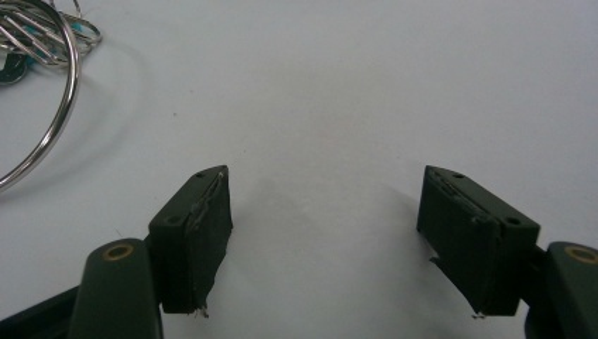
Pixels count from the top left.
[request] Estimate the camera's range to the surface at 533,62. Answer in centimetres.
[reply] ~14.3 cm.
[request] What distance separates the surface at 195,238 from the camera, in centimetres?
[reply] ~6.7 cm.
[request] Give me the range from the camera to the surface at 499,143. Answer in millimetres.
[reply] ~123 mm.
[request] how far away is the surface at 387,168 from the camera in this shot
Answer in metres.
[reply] ~0.117 m.
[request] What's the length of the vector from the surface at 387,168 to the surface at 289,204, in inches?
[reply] ~1.6 in.
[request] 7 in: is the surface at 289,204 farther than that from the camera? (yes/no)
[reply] No.
